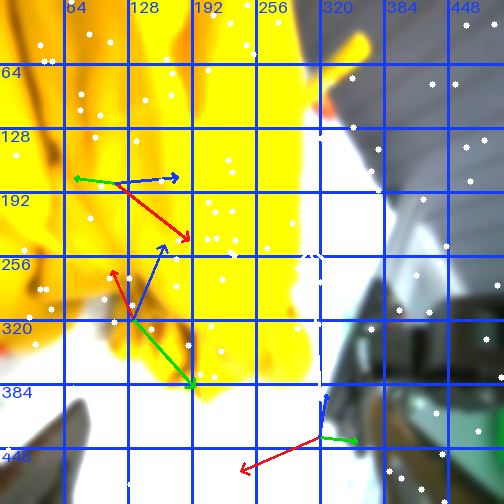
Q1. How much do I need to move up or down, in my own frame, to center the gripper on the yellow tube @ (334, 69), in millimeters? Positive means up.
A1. 117

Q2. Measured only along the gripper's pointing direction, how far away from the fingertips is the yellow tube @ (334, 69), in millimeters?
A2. 315

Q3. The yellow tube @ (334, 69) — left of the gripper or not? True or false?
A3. false

